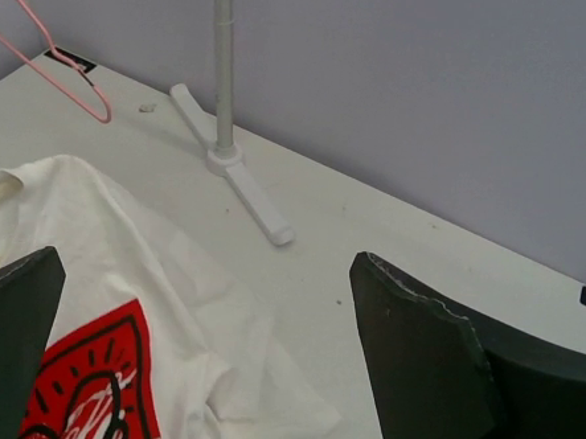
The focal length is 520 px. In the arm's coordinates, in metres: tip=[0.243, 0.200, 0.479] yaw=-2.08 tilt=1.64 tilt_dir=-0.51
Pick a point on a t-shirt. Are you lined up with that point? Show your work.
T-shirt: pixel (148, 296)
Spot straight below the gripper: below the picture
Offset right in the picture ≈ -0.064 m
Offset up in the picture ≈ 0.209 m
Picture right, in the arm's axes = (cos(yaw), sin(yaw)) = (cos(-2.08), sin(-2.08)) = (-0.487, -0.873)
Picture up, in the arm's axes = (-sin(yaw), cos(yaw)) = (0.873, -0.487)
Move = offset right · picture right + offset up · picture up = -0.064 · (-0.487, -0.873) + 0.209 · (0.873, -0.487) = (0.214, -0.046) m
New position = tip + move = (0.243, 0.200) + (0.214, -0.046) = (0.457, 0.154) m
Distance to move = √(0.214² + (-0.046)²) = 0.219 m
Lined up (within 0.02 m)? 0.219 ≥ 0.02, so no
